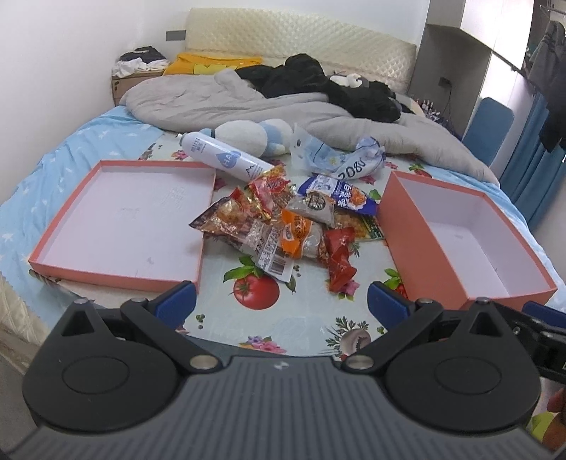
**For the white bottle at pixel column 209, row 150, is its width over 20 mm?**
Yes

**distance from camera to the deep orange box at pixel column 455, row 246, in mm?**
530

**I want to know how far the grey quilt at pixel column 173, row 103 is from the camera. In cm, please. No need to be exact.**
89

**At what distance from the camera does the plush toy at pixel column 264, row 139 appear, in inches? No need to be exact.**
24

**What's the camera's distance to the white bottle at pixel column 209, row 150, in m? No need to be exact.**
0.54

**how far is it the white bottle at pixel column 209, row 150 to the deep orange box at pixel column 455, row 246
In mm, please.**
605

